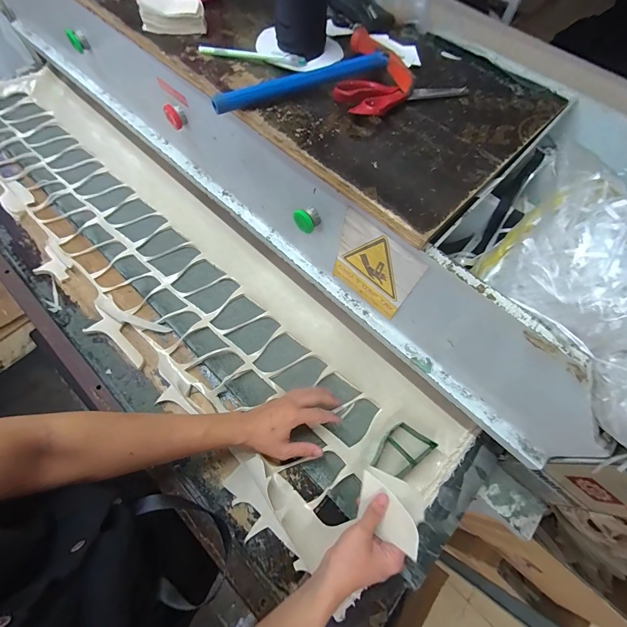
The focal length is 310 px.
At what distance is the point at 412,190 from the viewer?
0.366 m

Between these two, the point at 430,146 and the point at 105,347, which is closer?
the point at 430,146

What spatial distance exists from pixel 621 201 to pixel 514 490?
0.518m

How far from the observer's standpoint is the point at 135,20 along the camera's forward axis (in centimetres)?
50.4

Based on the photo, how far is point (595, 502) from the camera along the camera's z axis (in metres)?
0.438

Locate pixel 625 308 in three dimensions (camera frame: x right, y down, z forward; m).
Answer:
(0.263, -0.004, 0.258)

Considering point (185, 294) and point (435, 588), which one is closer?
point (185, 294)

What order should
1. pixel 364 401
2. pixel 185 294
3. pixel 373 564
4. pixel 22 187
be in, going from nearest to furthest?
pixel 373 564, pixel 364 401, pixel 185 294, pixel 22 187

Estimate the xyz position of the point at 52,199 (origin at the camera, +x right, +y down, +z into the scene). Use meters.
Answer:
(-0.647, -0.283, 0.760)

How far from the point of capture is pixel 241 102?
0.402 m

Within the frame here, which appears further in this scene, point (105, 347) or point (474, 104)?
point (105, 347)

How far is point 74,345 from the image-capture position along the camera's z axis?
59.5 cm

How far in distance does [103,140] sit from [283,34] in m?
0.643

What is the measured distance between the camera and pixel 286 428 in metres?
0.473

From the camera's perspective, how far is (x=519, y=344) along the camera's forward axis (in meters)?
0.554

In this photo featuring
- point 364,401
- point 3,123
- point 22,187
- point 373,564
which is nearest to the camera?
point 373,564

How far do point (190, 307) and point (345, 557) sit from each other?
0.497 metres

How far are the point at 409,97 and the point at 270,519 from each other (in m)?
0.675

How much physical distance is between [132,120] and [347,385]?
2.605 ft

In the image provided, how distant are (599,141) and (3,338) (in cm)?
257.3

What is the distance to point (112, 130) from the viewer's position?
2.833 feet

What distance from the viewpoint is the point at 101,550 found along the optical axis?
30.1 cm

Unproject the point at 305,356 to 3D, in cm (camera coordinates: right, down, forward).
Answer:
(-1.5, 8.4, 59.6)
